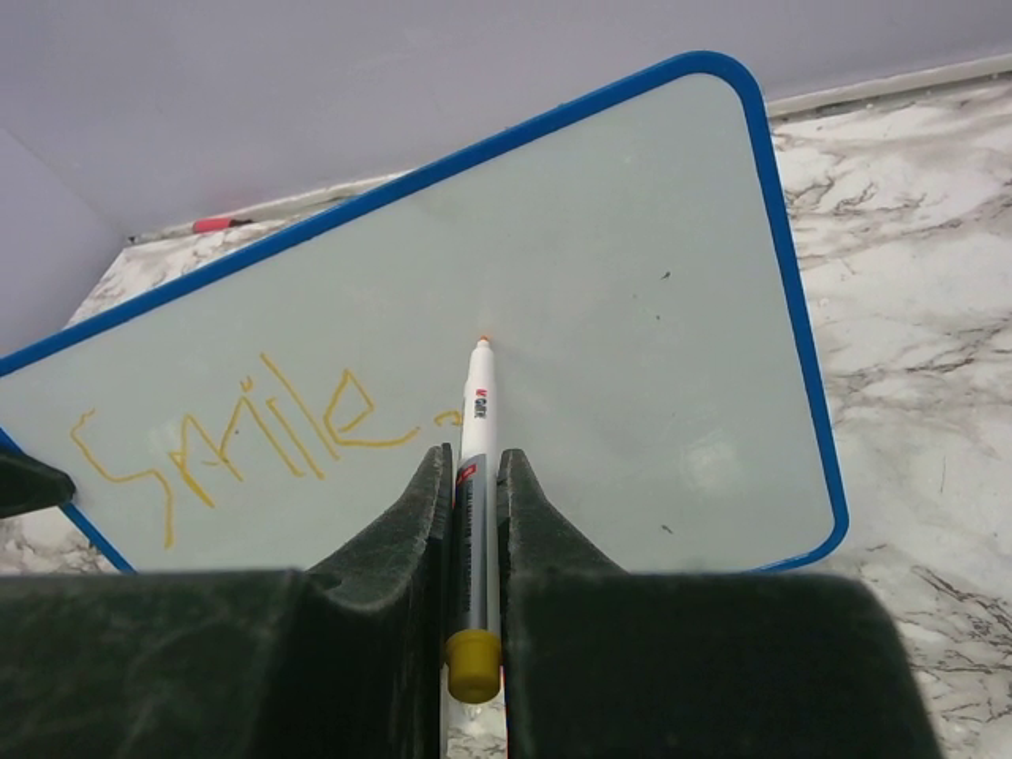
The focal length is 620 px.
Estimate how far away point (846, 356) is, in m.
0.337
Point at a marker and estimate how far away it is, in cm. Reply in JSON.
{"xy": [472, 647], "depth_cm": 8.9}
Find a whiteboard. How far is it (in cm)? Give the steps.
Location: (244, 411)
Edges: (41, 458), (802, 297)
Span in pixels = sqrt((802 - 41)^2 + (458 - 297)^2) = 778 px
Actual span ≈ 29.2 cm
Distance = focal length * actual span / span in pixels = 620 * 29.2 / 778 = 23.3 cm
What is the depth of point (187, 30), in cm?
55.4
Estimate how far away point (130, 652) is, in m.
0.033
